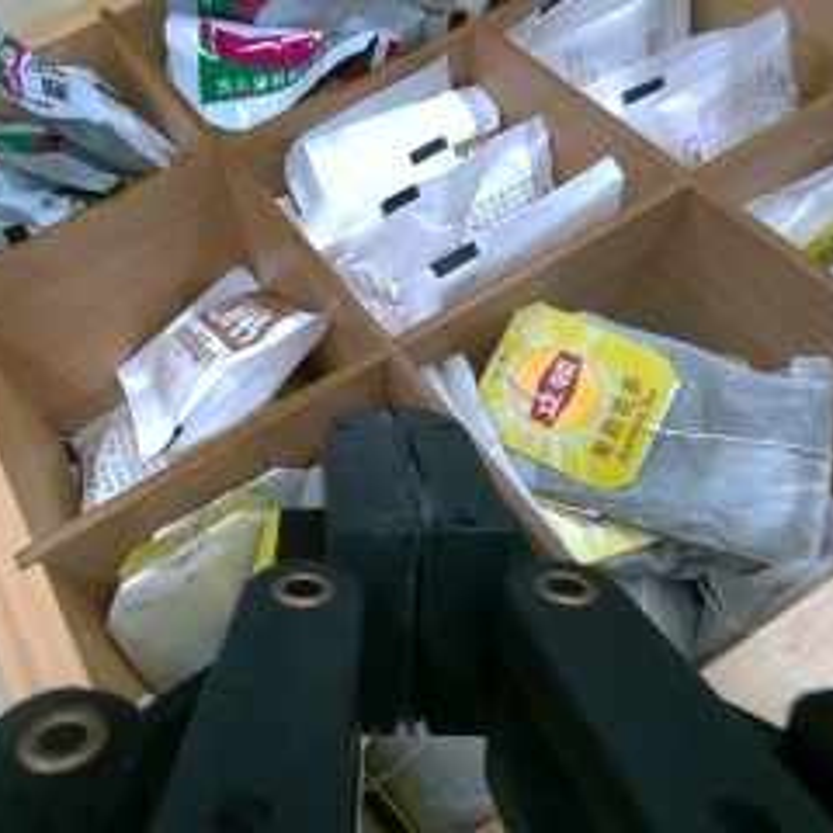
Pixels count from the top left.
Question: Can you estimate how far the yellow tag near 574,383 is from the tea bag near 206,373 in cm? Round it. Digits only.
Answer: 7

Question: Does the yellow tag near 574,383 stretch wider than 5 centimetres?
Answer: no

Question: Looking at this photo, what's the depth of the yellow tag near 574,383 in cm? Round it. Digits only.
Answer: 14

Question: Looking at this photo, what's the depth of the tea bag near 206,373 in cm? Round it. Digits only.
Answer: 15

